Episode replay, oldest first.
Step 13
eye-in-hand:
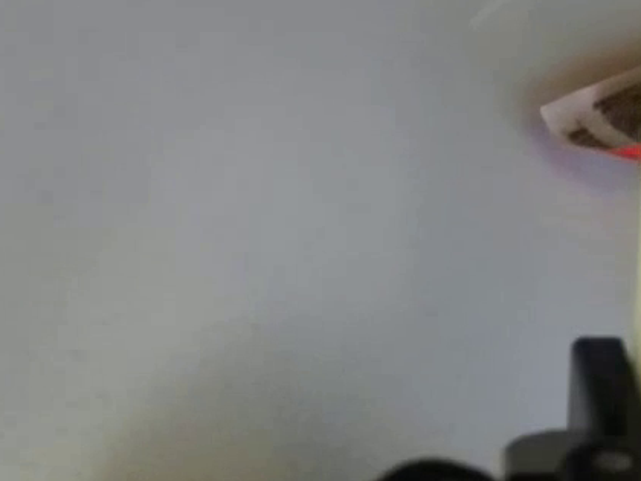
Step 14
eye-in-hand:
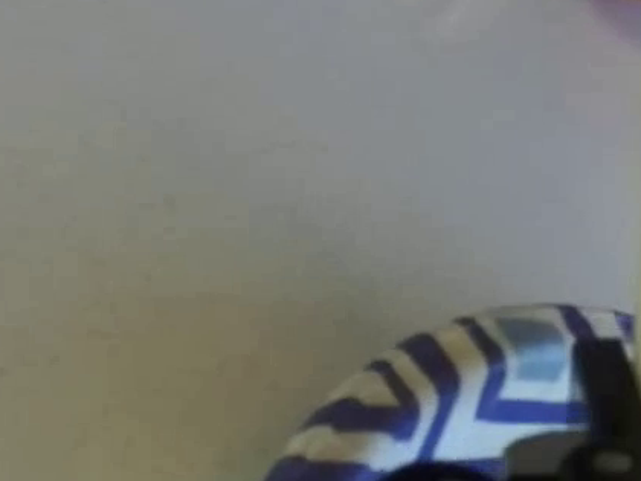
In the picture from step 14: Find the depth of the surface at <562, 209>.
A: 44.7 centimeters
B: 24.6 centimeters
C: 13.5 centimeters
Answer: B
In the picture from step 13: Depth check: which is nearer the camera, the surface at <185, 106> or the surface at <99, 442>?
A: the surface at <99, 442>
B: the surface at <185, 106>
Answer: A
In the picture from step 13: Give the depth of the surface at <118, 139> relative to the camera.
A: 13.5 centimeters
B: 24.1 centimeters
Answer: B
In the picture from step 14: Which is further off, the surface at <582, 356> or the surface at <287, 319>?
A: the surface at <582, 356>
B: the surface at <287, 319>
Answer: B
